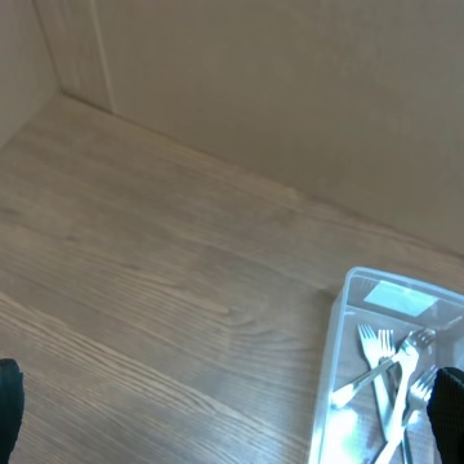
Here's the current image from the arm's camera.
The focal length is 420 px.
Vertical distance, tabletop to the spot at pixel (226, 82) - 17.4 centimetres
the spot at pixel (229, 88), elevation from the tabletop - 16.5 centimetres
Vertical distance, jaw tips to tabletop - 48.4 centimetres
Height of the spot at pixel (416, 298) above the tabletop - 7.5 centimetres
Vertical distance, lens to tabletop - 58.2 centimetres
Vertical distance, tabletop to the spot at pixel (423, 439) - 0.0 centimetres
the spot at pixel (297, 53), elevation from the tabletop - 25.9 centimetres
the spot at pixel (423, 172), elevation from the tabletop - 14.8 centimetres
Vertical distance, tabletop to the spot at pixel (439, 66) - 30.6 centimetres
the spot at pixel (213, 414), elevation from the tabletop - 0.0 centimetres
